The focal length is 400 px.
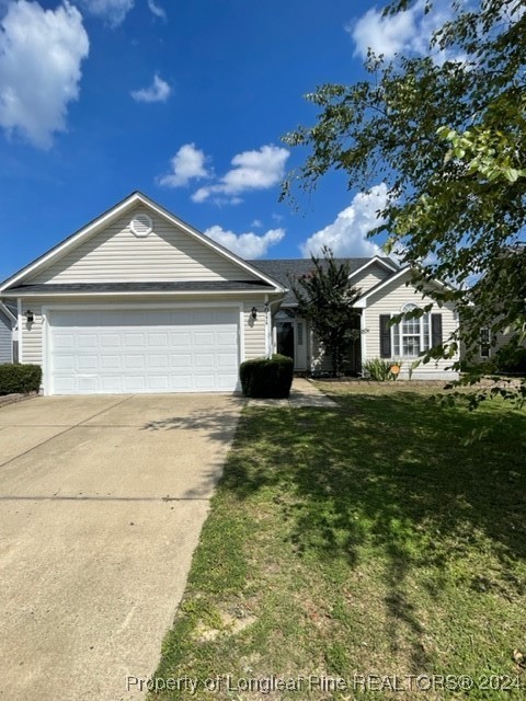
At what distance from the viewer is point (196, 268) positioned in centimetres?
1127

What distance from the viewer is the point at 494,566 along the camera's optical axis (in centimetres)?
274

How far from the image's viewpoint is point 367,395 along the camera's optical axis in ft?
34.8

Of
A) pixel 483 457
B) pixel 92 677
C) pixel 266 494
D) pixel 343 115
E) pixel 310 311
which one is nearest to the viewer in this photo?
pixel 92 677

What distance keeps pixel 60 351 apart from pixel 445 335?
12.7m

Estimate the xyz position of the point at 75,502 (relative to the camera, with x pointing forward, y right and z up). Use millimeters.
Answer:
(3822, -1778, -1436)

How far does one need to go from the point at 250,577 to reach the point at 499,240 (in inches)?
173

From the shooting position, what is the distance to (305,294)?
58.4 ft

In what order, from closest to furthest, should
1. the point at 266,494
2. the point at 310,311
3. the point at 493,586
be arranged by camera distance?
the point at 493,586, the point at 266,494, the point at 310,311

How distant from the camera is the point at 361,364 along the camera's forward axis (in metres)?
16.2

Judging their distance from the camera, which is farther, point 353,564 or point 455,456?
point 455,456

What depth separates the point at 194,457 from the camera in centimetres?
516

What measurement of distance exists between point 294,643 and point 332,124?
6701 millimetres

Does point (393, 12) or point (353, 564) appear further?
point (393, 12)

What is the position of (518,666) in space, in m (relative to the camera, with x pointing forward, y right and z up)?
(1.92, 1.22, -1.51)

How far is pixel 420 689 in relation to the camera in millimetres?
1827

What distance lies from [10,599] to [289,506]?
2.13 m

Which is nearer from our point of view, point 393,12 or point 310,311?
point 393,12

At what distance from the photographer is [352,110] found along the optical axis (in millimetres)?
6324

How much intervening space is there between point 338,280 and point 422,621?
13682 millimetres

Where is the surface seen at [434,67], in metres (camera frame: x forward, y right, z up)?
(5.66, 2.40, 3.97)

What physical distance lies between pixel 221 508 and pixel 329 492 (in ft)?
3.49

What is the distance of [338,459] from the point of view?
4988 millimetres
